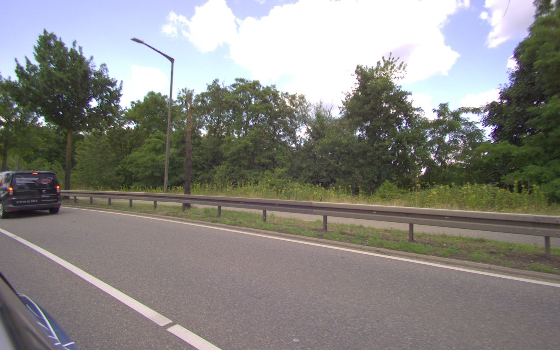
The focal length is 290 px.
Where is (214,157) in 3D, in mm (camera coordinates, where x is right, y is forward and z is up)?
(-6648, 31457, 1708)

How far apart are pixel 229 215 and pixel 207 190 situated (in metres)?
8.14

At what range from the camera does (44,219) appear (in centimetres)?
1092

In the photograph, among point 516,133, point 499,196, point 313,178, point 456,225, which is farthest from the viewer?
point 313,178

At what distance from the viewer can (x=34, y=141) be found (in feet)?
80.9

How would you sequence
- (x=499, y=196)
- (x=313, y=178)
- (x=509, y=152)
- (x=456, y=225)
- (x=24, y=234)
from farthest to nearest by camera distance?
(x=313, y=178) → (x=509, y=152) → (x=499, y=196) → (x=24, y=234) → (x=456, y=225)

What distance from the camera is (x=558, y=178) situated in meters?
12.9

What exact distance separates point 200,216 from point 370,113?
14.5 metres

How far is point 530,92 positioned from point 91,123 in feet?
84.8

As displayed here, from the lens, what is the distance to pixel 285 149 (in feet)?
95.1

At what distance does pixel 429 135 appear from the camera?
1945cm

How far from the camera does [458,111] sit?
65.8 ft

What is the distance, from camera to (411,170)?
19.3 metres

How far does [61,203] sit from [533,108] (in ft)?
73.0

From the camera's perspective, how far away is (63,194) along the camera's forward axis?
34.5 feet

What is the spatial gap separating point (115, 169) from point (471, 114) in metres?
40.3

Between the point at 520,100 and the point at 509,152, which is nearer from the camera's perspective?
the point at 509,152

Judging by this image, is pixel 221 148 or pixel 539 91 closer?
pixel 539 91

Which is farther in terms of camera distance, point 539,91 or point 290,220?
point 539,91

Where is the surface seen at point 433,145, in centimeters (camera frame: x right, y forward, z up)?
(1022, 1881, 180)

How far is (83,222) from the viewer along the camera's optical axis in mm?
9922

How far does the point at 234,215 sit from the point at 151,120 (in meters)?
26.3

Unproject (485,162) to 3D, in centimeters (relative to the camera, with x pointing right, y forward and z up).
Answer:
(1194, 1658, 63)
